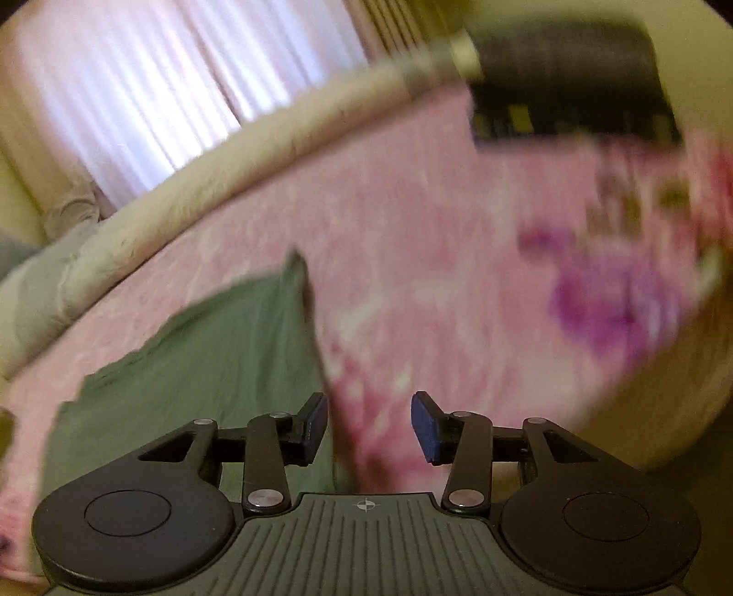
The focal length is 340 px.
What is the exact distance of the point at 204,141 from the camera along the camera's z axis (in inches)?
54.15

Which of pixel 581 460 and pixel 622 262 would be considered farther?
pixel 622 262

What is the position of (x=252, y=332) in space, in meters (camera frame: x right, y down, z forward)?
(-0.094, 0.017, 0.294)

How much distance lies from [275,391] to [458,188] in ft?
0.859

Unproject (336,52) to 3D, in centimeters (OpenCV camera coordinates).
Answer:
(-9.6, -121.5, 124.4)

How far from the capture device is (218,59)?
1153 millimetres

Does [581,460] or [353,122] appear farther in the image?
[353,122]

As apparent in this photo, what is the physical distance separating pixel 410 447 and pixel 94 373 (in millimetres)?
524

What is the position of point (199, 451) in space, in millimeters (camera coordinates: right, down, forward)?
(-36, 32, 67)

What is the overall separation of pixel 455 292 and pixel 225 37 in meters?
1.670

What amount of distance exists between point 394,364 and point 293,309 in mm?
116

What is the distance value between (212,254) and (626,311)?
537 millimetres

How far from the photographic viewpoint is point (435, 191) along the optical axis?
13.25 inches

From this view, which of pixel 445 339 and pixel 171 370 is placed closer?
pixel 445 339

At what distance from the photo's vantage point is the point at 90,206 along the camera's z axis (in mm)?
1243

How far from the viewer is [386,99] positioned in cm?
61.6

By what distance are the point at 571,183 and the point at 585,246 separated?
9.6 cm

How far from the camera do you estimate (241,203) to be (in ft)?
2.064

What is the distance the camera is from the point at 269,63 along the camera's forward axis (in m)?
1.221

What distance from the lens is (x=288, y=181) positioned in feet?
1.954

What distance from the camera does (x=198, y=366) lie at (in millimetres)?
299

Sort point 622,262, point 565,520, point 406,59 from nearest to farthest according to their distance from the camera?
point 565,520 < point 622,262 < point 406,59

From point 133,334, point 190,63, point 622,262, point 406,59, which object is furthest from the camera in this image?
point 190,63
